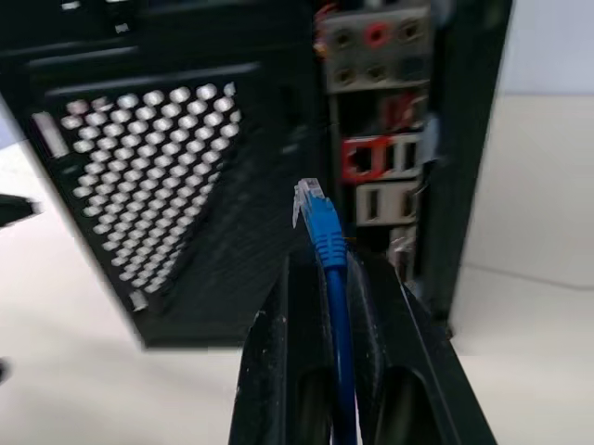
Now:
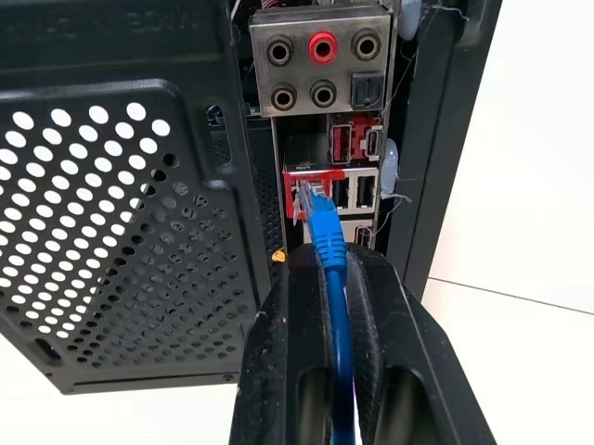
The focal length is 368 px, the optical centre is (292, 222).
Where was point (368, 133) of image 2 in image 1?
[412, 104]
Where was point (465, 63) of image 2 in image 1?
[490, 42]
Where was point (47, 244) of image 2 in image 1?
[152, 202]
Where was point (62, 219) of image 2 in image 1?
[166, 180]
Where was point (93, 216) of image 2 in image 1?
[191, 177]
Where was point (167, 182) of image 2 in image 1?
[250, 147]
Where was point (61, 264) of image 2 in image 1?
[160, 221]
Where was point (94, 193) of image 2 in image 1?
[193, 157]
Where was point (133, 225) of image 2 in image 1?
[220, 185]
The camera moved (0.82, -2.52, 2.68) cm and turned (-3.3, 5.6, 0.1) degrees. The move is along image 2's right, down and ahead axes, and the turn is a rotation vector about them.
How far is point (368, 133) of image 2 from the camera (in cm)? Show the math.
Match in image 1: (412, 104)
Lens distortion: small
With the camera's turn undone = (412, 104) rotated by (3.3, -5.6, -0.1) degrees = (375, 83)
Parallax in y = 83 − 133 = -50 px
Pixels from centre = 83 − 222 = -139 px
Depth = (focal length × move down − pixels from centre × move ahead) / parallax = (368 × (-2.52) − (-139) × 2.68) / (-50) = (-927.36 − (-372.52)) / (-50) = -554.84 / (-50) = 11.1 cm
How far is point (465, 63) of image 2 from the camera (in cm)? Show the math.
Match in image 1: (490, 42)
Lens distortion: small
With the camera's turn undone = (490, 42) rotated by (3.3, -5.6, -0.1) degrees = (451, 24)
Parallax in y = 24 − 63 = -39 px
Pixels from centre = 24 − 222 = -198 px
Depth = (focal length × move down − pixels from centre × move ahead) / parallax = (368 × (-2.52) − (-198) × 2.68) / (-39) = (-927.36 − (-530.64)) / (-39) = -396.72 / (-39) = 10.2 cm
